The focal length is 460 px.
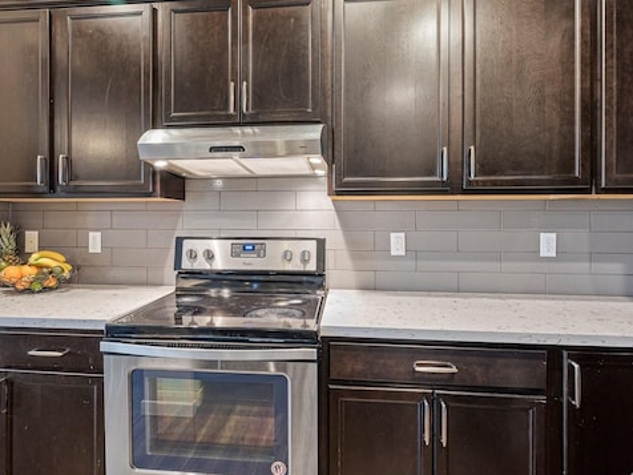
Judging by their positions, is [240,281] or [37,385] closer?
[37,385]

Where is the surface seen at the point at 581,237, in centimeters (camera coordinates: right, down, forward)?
(121, 0, 212)

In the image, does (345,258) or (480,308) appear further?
(345,258)

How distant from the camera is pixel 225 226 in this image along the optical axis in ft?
7.55

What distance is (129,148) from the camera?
6.61 ft

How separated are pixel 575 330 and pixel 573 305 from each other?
0.44 metres

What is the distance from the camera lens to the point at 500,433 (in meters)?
1.53

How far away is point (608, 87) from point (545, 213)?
595 millimetres

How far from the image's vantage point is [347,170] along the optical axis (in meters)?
1.92

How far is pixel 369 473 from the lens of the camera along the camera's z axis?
1.57 m

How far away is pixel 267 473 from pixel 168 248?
1210 millimetres

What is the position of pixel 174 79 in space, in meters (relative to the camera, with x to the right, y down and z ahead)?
(-0.63, -0.70, 1.98)

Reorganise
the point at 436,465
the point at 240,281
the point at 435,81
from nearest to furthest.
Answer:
the point at 436,465 → the point at 435,81 → the point at 240,281

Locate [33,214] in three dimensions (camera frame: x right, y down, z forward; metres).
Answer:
(-1.51, -0.12, 2.39)

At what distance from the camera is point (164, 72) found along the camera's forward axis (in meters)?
1.98

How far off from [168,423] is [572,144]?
6.06 ft

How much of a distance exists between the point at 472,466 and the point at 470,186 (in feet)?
3.33

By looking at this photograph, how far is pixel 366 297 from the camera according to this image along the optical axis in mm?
2063

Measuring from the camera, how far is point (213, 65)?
1.95 m

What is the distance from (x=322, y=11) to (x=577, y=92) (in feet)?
3.50

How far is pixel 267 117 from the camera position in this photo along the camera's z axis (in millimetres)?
1935

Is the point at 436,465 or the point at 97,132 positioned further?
the point at 97,132

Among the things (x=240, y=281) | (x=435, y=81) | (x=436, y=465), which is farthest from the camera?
(x=240, y=281)
